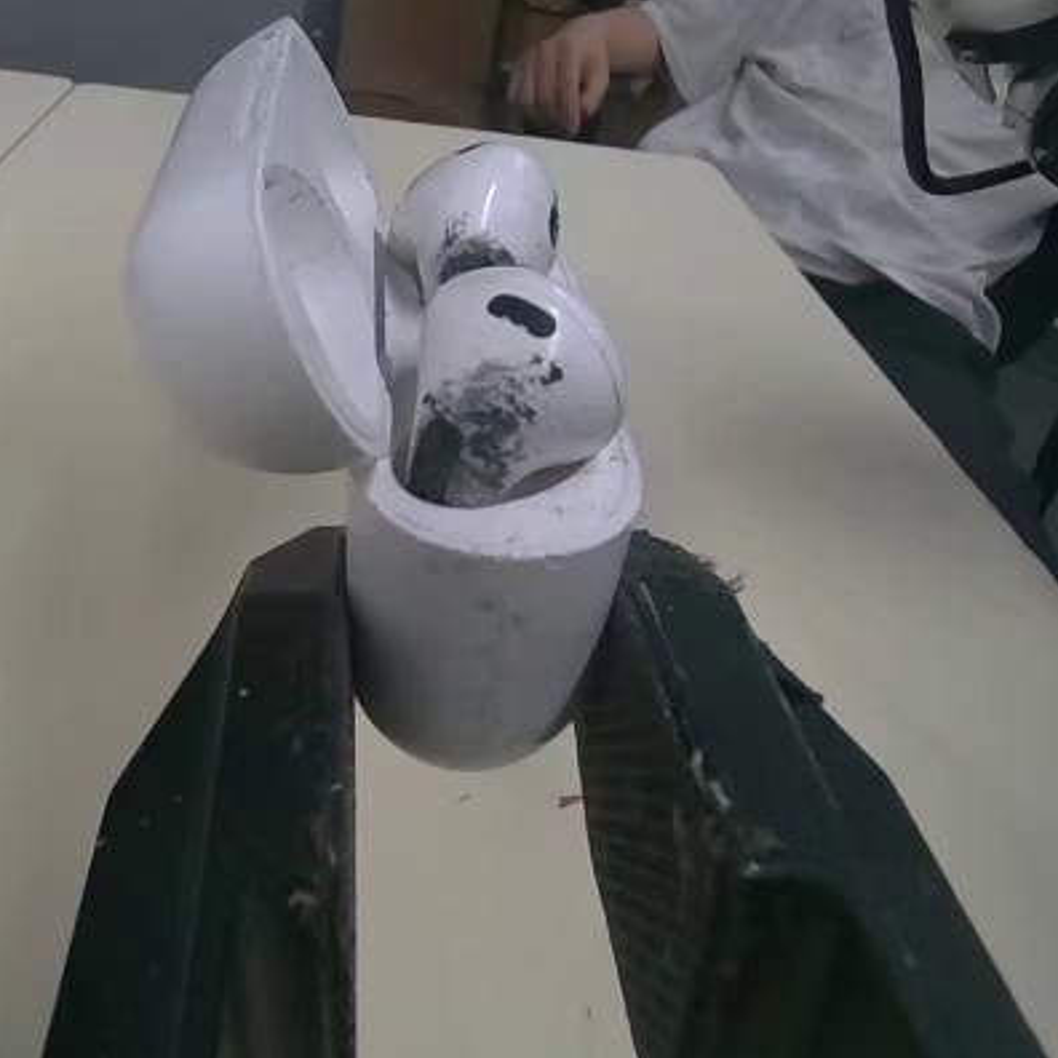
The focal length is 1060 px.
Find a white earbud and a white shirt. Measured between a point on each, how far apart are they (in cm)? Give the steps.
White earbud: pixel (519, 380), depth ≈ 6.6 cm
White shirt: pixel (776, 41), depth ≈ 100.1 cm
Offset across the image ≈ 55.2 cm
Depth offset = 100.1 - 6.6 = 93.5 cm
Straight-line distance = √(offset across the image² + depth offset²) = √(55.2² + 93.5²) = 108.6 cm
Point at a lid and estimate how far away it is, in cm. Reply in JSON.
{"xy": [252, 300], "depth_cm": 6.2}
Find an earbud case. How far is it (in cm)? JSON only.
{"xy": [228, 239], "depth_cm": 6.4}
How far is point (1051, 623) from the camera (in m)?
0.298
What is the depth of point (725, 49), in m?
1.026
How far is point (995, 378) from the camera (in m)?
0.934
